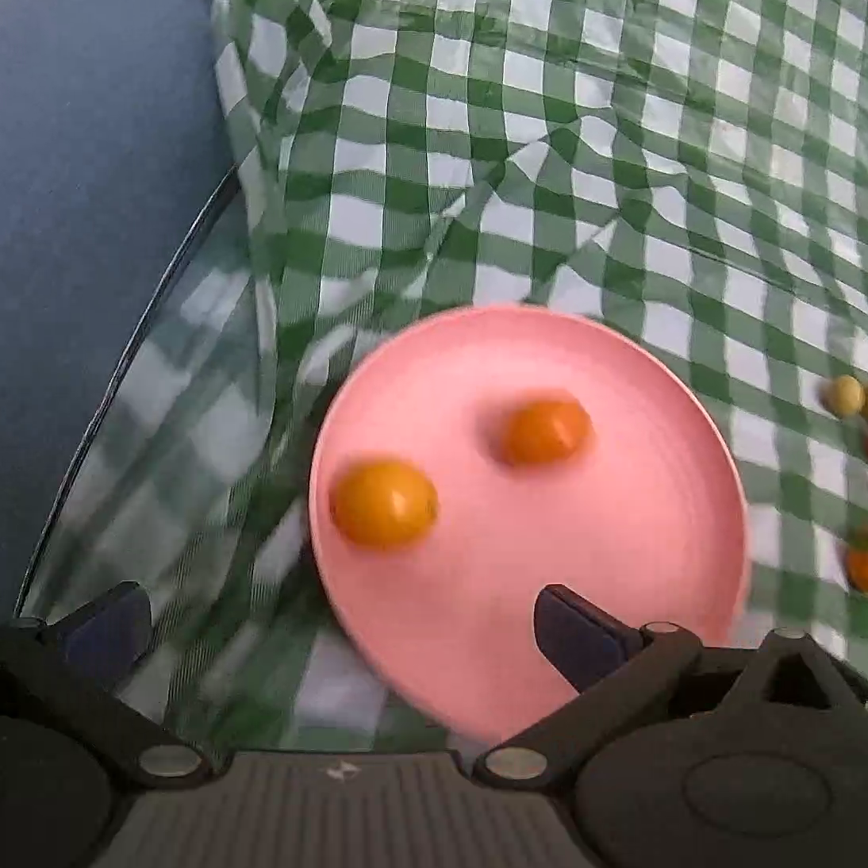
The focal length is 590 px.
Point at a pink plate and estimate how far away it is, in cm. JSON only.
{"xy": [641, 523], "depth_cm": 24.4}
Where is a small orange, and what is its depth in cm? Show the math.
Pixel: (382, 501)
Edge pixels: (330, 503), (437, 503)
Size in pixels = 437 - 330 = 107 px
True size ~ 4.1 cm
Depth = focal length * true size / size in pixels = 590 * 4.1 / 107 = 22.6 cm
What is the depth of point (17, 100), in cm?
16.7
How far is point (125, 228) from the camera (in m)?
0.218
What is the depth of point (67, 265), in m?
0.188
